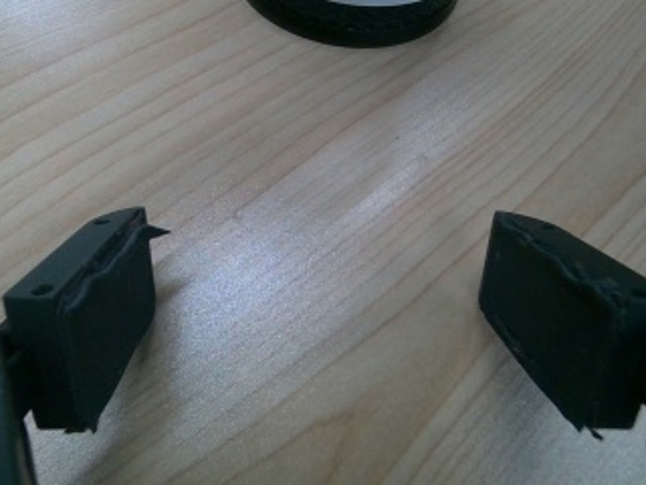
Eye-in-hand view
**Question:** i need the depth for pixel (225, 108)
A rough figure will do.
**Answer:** 13 cm.

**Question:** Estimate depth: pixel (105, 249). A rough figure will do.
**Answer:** The camera is 7 cm from pixel (105, 249).

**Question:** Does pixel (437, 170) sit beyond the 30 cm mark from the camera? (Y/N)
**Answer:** N

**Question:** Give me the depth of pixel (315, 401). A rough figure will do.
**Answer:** About 10 cm from the camera.

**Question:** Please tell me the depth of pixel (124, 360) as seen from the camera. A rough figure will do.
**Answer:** Estimated at 8 cm.

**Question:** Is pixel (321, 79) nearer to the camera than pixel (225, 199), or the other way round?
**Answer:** The nearer one is pixel (225, 199).

